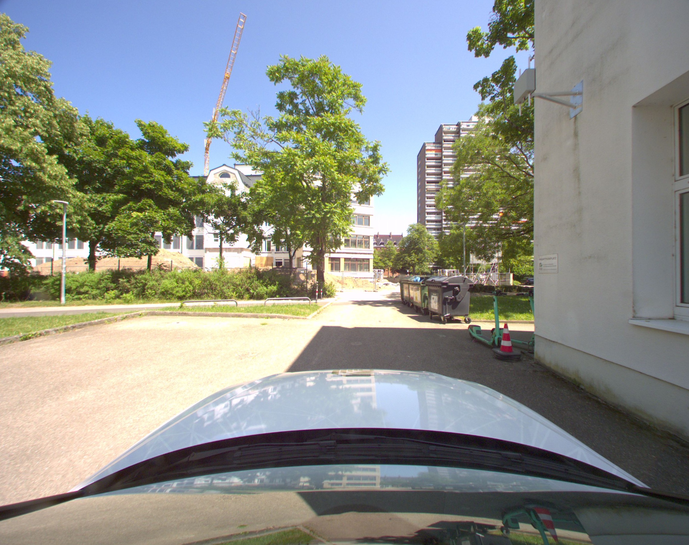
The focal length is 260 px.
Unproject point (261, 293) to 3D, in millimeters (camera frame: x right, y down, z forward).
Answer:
(-4911, 1218, 14418)

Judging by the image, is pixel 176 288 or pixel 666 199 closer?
pixel 666 199

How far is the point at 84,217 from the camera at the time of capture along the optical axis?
42.9 ft

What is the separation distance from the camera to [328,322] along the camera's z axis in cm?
822

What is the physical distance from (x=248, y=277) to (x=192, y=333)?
25.8ft

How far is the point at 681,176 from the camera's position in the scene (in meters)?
2.83

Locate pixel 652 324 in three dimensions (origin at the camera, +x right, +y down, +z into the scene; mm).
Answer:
(3273, 569, 2784)

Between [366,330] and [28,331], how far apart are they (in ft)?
27.9

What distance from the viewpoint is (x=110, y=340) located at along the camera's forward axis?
6114 mm

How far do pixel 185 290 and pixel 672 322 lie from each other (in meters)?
16.2

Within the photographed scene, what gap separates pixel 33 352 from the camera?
17.1ft

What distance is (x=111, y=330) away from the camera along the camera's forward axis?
7.01 m

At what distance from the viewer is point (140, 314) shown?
8834mm

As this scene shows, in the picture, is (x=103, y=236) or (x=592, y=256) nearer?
(x=592, y=256)

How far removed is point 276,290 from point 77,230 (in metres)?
10.1

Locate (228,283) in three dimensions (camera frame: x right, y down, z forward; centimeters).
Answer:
(-666, 70, 1425)

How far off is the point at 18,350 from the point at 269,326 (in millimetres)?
5019

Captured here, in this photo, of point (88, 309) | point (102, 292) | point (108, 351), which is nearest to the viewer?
point (108, 351)

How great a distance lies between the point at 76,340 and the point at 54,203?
33.5ft

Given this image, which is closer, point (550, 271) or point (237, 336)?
point (550, 271)

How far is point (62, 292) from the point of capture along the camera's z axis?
11.3m

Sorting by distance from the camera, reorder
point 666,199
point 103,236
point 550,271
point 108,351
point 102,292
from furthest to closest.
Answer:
point 103,236 > point 102,292 > point 108,351 > point 550,271 > point 666,199

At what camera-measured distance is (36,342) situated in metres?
5.87
